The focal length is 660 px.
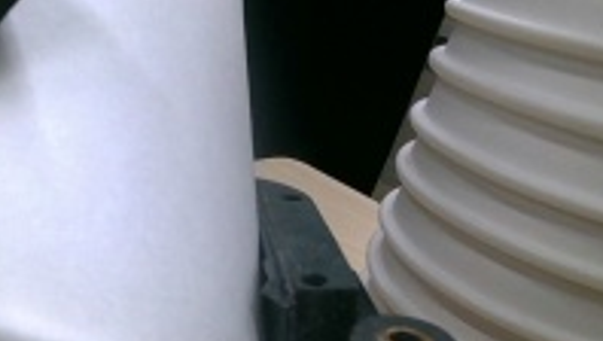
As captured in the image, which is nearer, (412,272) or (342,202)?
(412,272)

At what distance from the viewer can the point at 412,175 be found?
16.5cm

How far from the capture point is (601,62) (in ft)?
0.428

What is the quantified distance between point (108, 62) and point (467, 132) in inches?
3.61

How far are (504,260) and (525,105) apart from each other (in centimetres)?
3.1

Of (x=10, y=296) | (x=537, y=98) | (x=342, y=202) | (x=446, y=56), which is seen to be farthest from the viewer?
(x=342, y=202)

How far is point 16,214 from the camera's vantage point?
5.9 centimetres

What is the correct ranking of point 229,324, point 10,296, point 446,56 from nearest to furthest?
1. point 10,296
2. point 229,324
3. point 446,56

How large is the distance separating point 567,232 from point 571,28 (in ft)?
0.123

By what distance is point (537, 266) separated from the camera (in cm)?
13.8

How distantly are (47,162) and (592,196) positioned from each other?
0.338 feet

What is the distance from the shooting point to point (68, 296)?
0.190ft

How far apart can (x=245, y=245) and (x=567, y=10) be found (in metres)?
0.081

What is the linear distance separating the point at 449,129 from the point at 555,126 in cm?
2.5

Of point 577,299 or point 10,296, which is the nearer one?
point 10,296

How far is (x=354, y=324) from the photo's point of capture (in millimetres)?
81

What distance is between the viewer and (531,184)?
13.6 cm

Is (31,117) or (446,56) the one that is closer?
(31,117)

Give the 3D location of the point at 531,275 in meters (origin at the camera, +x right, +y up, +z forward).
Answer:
(0.044, -0.021, 0.140)

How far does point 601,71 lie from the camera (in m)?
0.131

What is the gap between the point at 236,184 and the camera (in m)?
0.089

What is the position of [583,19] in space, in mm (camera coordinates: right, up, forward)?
(49, 27, 131)

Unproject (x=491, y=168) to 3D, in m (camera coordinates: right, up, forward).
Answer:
(0.036, 0.000, 0.141)
